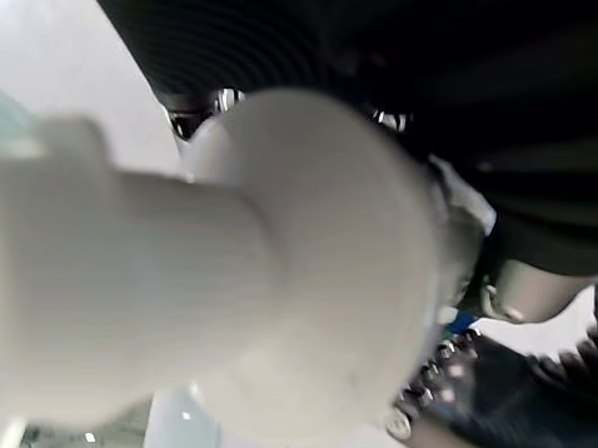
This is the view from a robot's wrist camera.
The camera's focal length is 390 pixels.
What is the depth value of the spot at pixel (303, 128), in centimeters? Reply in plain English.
The spot at pixel (303, 128) has a depth from the camera of 7.4 centimetres.
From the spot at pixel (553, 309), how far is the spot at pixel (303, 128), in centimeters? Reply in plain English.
A straight line from the spot at pixel (553, 309) to the spot at pixel (303, 128) would be 8.2 centimetres long.
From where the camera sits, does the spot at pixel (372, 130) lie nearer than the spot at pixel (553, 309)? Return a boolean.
true
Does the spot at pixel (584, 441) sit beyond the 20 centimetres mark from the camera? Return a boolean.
false
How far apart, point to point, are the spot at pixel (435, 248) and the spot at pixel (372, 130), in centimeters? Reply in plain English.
Taking depth into account, the spot at pixel (435, 248) and the spot at pixel (372, 130) are 2.5 centimetres apart.
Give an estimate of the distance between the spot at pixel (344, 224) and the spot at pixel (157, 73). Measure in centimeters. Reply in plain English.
The estimated distance from the spot at pixel (157, 73) to the spot at pixel (344, 224) is 5.2 centimetres.
